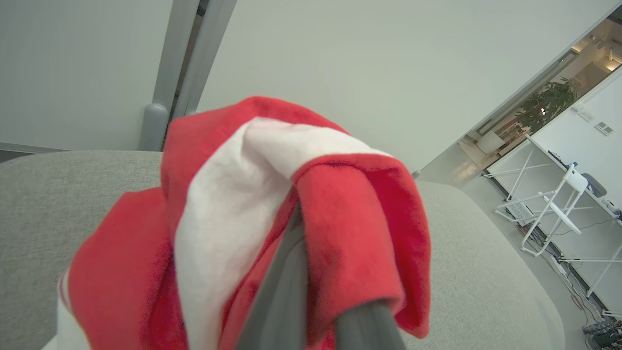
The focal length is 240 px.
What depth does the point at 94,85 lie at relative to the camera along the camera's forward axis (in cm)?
38.7

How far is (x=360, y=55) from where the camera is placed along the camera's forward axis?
20.35 inches

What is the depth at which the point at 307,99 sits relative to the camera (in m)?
0.57

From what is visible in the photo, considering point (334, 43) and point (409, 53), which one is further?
point (409, 53)

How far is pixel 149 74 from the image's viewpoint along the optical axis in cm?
40.7

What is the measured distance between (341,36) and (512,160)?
391.4 centimetres

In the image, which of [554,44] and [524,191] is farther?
[524,191]

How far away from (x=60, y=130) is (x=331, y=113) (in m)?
0.56

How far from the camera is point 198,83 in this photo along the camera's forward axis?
451mm

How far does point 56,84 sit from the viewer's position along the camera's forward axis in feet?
1.19

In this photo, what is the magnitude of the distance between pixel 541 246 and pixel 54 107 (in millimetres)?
3965

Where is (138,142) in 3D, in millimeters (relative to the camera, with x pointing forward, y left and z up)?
(504, 371, 68)

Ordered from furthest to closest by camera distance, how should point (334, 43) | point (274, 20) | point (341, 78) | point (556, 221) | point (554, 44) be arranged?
point (556, 221) > point (554, 44) > point (341, 78) > point (334, 43) > point (274, 20)

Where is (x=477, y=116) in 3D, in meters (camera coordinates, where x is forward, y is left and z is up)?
(0.888, -0.632, 0.218)

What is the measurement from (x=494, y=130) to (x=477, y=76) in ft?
13.24

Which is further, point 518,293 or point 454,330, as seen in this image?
point 518,293

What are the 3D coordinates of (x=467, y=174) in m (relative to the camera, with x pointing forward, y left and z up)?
(3.156, -2.100, -0.006)

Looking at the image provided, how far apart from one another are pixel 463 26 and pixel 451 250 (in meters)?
0.51

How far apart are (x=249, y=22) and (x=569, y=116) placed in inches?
160.37

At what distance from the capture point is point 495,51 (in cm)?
64.2

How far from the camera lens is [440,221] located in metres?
0.45

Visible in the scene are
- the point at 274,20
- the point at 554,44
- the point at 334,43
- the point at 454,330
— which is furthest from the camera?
the point at 554,44

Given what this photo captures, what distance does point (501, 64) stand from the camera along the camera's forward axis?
0.69 m
